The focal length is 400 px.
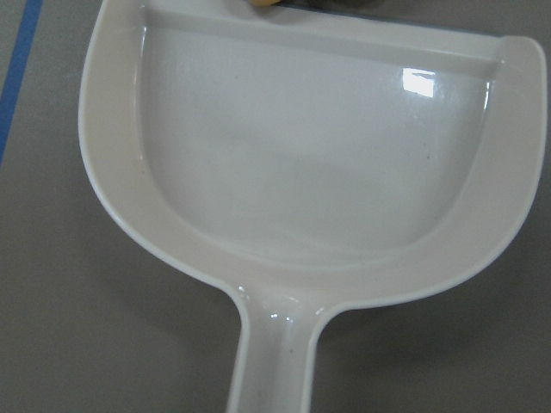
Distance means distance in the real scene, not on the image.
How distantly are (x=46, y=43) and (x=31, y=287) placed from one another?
0.472 feet

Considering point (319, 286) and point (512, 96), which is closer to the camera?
point (319, 286)

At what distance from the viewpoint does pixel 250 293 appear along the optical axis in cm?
17.7

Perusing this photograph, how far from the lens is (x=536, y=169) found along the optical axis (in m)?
0.19

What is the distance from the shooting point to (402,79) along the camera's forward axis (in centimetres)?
23.5

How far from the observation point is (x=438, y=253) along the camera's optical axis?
20.4 cm

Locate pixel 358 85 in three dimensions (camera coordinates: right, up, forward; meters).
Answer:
(0.048, 0.072, 0.235)

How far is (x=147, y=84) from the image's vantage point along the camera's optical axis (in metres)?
0.23

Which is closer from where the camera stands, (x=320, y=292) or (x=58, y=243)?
(x=320, y=292)

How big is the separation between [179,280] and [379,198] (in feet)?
0.40

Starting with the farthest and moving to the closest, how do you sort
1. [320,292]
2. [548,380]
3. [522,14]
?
[522,14] → [548,380] → [320,292]

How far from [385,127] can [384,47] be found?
0.05 m

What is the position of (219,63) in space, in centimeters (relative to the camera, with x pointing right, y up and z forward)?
(-3.3, 8.6, 23.6)

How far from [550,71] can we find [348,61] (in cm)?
12.2

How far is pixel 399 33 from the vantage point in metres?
0.24

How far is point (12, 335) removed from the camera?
0.721 ft

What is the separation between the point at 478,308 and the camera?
0.22 m

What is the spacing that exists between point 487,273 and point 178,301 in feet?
0.57

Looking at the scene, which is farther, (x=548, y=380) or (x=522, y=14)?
(x=522, y=14)

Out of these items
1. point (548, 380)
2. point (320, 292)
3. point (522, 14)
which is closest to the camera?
point (320, 292)

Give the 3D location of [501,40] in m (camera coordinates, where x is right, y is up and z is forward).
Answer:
(0.133, 0.100, 0.235)

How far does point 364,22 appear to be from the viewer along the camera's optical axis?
0.780ft

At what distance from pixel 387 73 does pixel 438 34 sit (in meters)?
0.04
